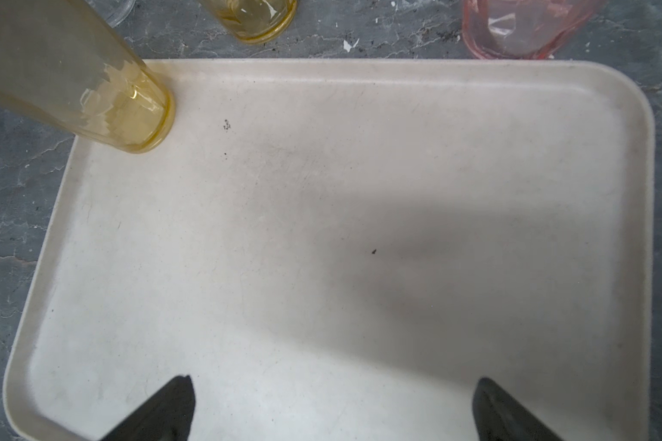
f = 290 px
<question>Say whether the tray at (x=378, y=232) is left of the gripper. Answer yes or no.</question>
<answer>no</answer>
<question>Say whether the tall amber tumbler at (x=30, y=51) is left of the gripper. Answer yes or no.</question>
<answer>yes</answer>
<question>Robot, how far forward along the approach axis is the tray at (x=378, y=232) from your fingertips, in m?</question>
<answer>0.095 meters</answer>
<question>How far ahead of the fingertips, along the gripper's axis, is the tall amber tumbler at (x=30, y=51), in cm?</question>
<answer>10.6 centimeters</answer>
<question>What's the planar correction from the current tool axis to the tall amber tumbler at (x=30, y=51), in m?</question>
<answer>0.149 meters to the left / 0.095 meters up</answer>
